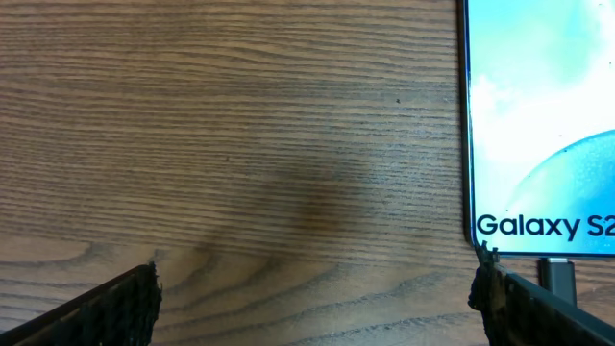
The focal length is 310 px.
**State the distance between the gripper fingertips and the phone.**
About 14.6 centimetres.

